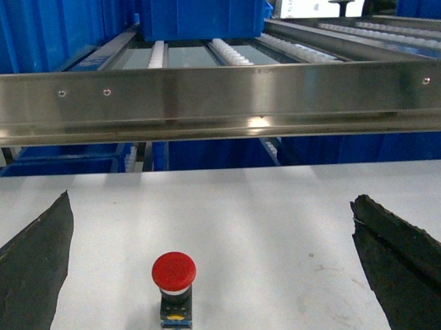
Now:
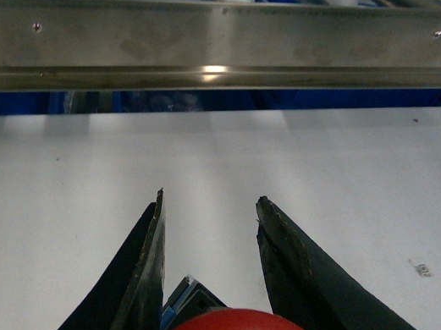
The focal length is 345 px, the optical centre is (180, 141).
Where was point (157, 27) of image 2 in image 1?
[193, 87]
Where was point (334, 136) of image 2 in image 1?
[362, 183]
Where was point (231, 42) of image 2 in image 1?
[251, 96]
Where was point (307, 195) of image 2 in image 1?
[340, 229]
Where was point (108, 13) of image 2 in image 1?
[158, 78]
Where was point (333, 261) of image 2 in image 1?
on the gripper
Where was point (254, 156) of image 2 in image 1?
[286, 200]
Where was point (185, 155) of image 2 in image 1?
[223, 199]
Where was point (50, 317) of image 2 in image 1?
[104, 321]
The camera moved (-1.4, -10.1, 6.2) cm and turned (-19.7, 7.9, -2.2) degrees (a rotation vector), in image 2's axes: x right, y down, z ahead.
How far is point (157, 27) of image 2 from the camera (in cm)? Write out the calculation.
Match in image 1: (193, 87)
Lens distortion: small
Corrected for the turn = (193, 87) rotated by (19.7, -7.9, 2.2) degrees = (148, -48)
Parallax in y = -48 - 27 = -75 px
Pixels from centre = -48 - 141 = -189 px
Depth = (focal length · move down - pixels from centre · move ahead) / parallax = (345 · (-10.1) - (-189) · 6.2) / (-75) = (-3484.5 - (-1171.8)) / (-75) = -2312.7 / (-75) = 30.8 cm
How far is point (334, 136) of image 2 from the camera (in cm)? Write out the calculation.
Match in image 1: (362, 183)
Lens distortion: small
Corrected for the turn = (362, 183) rotated by (19.7, -7.9, 2.2) degrees = (307, 70)
Parallax in y = 70 - 136 = -66 px
Pixels from centre = 70 - 141 = -71 px
Depth = (focal length · move down - pixels from centre · move ahead) / parallax = (345 · (-10.1) - (-71) · 6.2) / (-66) = (-3484.5 - (-440.2)) / (-66) = -3044.3 / (-66) = 46.1 cm
